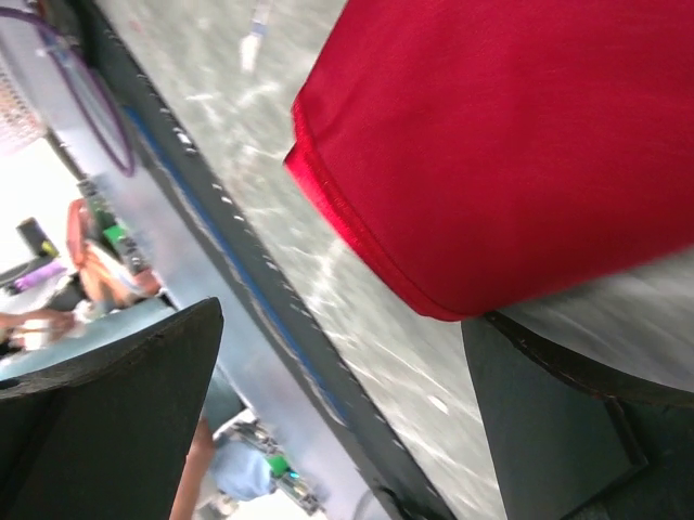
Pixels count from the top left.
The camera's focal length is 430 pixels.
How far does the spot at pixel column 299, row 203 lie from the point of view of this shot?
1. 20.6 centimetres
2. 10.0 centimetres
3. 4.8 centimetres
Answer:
1
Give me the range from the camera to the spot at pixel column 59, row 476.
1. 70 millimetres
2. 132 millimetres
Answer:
1
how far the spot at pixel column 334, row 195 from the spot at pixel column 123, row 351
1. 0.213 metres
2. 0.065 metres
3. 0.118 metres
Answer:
2
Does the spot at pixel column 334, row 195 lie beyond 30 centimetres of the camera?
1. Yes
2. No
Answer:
2
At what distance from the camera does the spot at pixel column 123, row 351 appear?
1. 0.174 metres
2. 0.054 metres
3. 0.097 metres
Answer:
3
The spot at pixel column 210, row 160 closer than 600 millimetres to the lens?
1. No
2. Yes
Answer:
2
